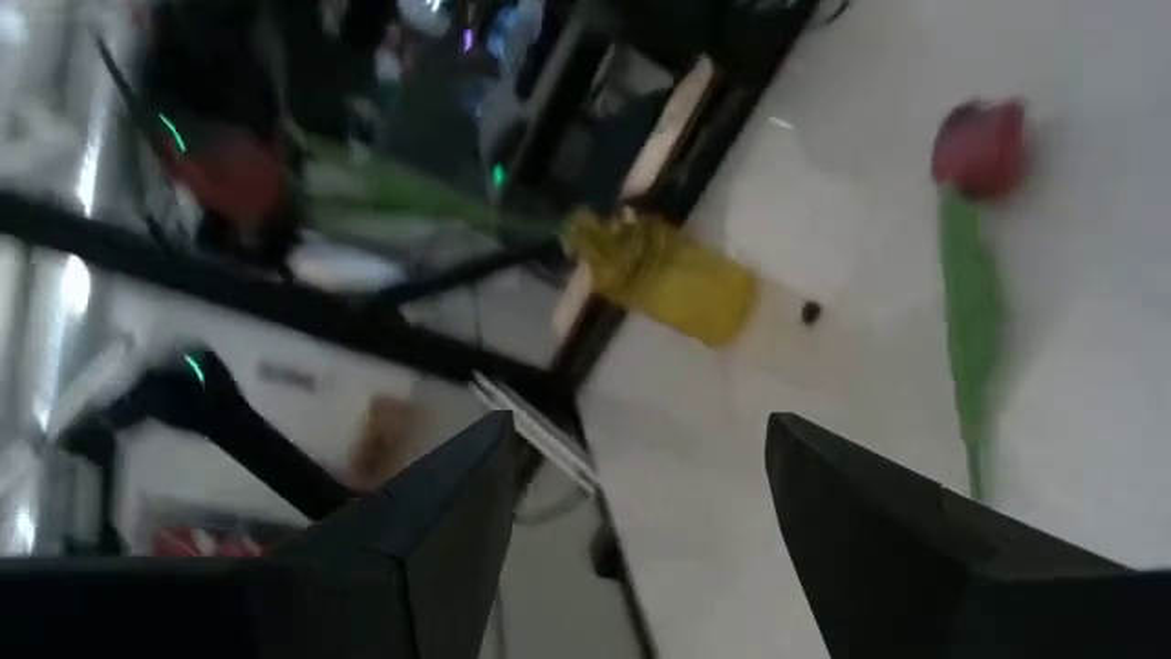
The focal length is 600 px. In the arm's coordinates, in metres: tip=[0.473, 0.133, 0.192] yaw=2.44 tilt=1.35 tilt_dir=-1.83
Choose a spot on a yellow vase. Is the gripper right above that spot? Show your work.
Yellow vase: pixel (661, 275)
Where the gripper would land: right of the image
Error right in the image: about -0.122 m
Error up in the image: about 0.207 m
Image right, in the arm's axes = (cos(yaw), sin(yaw)) = (cos(2.44), sin(2.44)) = (-0.764, 0.645)
Image up, in the arm's axes = (-sin(yaw), cos(yaw)) = (-0.645, -0.764)
Move = error right * image right + error up * image up = -0.122 * (-0.764, 0.645) + 0.207 * (-0.645, -0.764) = (-0.040, -0.237) m
Target = tip + move = (0.473, 0.133) + (-0.040, -0.237) = (0.433, -0.104) m
Distance to move = sqrt((-0.040)^2 + (-0.237)^2) = 0.240 m
Lined up (within 0.02 m)? 0.240 >= 0.02, so no
